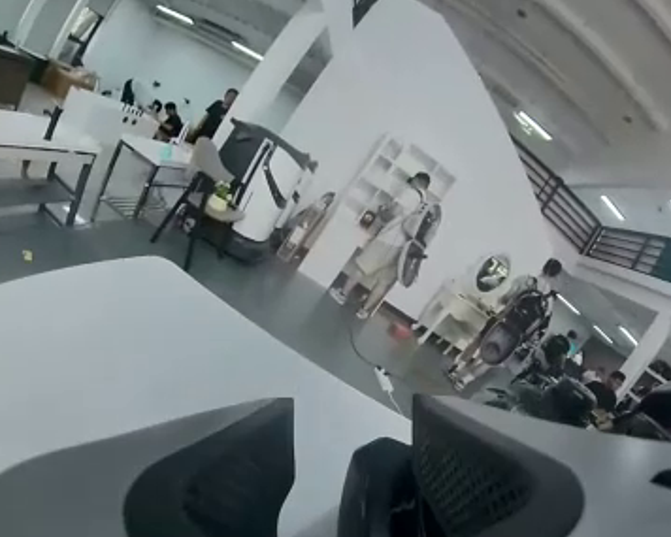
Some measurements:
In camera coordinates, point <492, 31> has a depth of 16.4 ft.
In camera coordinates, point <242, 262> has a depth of 8.4 ft.
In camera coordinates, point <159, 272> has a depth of 1.5 ft.
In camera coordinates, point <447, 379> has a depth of 9.8 ft.
